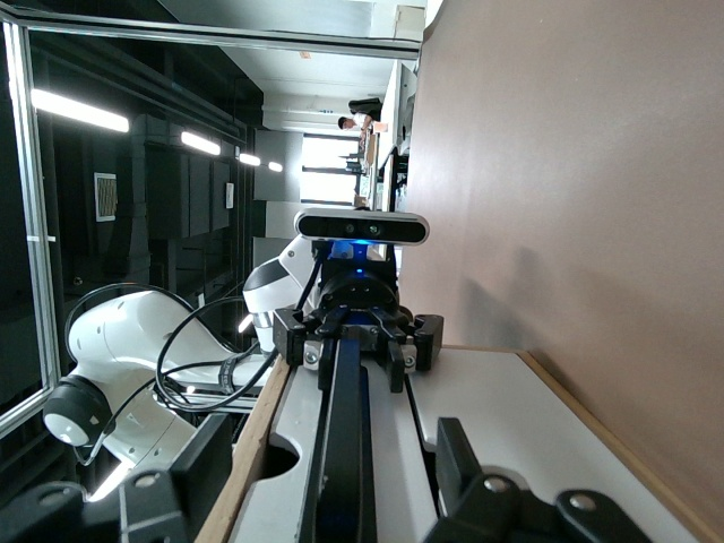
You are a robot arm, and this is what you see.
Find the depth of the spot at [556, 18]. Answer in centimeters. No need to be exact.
about 37 centimeters

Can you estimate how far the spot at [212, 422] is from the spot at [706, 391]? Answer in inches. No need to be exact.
about 8 inches

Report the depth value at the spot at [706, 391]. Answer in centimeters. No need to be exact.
about 19 centimeters

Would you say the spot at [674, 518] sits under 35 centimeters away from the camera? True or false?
true

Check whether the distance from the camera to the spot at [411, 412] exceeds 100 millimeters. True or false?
true

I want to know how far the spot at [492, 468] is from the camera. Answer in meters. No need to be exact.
about 0.20 meters

